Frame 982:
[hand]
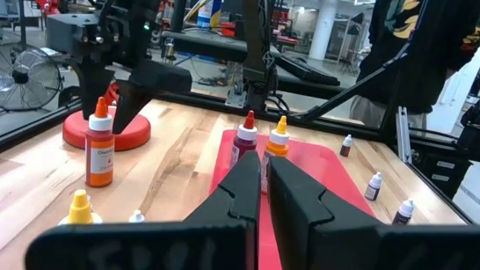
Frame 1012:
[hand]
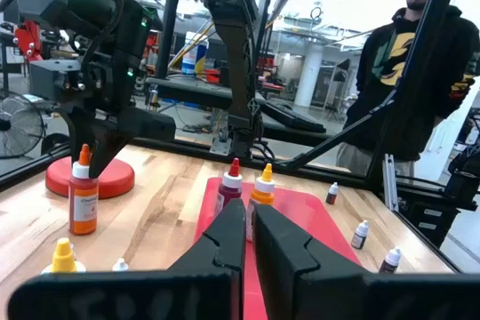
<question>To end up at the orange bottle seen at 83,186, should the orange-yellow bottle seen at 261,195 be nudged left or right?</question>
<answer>left</answer>
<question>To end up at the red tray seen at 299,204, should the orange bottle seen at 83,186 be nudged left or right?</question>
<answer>right</answer>
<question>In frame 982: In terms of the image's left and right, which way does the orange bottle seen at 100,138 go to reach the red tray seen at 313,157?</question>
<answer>right</answer>
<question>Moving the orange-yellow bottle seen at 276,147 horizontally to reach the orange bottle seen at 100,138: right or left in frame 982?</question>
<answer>left</answer>
